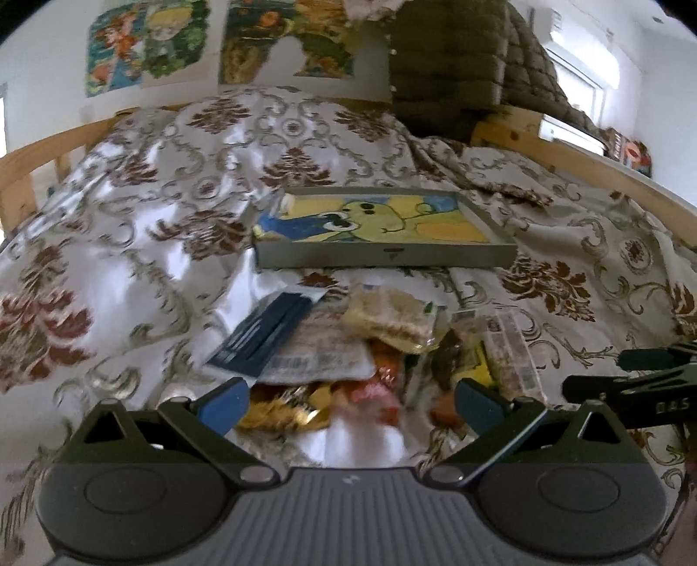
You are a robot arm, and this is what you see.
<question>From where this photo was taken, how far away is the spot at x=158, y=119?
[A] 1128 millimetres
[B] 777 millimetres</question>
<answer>B</answer>
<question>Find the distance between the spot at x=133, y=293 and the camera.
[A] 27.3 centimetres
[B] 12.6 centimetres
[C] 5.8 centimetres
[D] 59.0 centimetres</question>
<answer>A</answer>
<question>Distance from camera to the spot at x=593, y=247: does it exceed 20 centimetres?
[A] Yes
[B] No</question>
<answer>A</answer>
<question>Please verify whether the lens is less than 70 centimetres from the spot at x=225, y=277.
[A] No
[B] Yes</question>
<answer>B</answer>
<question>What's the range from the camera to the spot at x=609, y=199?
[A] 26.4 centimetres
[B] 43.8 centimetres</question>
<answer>B</answer>
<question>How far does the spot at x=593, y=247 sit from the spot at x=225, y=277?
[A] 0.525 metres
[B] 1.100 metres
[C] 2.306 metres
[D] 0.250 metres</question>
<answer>A</answer>
